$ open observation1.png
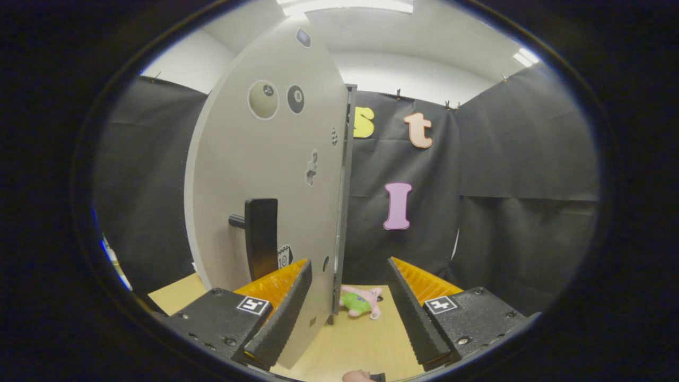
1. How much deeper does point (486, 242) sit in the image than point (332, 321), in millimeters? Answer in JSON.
{"estimate_mm": 152}
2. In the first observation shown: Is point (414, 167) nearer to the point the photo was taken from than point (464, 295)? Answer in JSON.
{"estimate": false}
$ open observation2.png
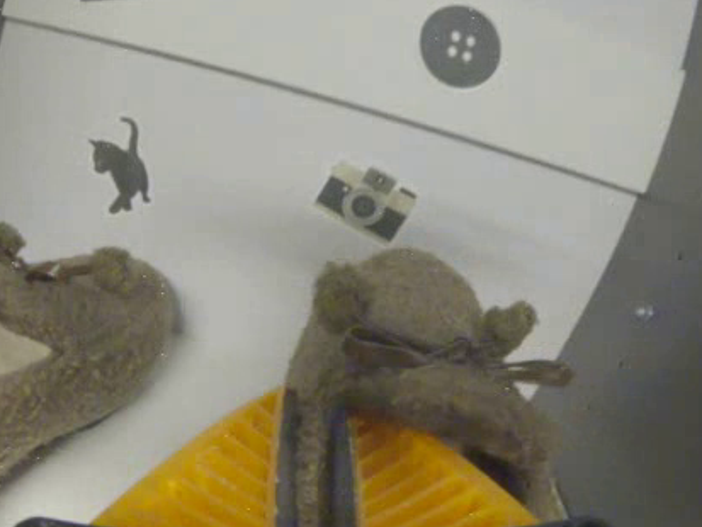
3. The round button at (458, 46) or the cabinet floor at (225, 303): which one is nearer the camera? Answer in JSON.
{"estimate": "round button"}
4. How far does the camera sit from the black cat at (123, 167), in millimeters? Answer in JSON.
{"estimate_mm": 256}
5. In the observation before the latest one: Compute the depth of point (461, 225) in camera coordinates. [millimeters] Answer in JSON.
{"estimate_mm": 899}
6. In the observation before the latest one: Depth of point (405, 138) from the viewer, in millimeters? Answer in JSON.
{"estimate_mm": 963}
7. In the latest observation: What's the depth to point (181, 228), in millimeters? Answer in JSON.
{"estimate_mm": 267}
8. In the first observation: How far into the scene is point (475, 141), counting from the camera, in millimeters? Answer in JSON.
{"estimate_mm": 763}
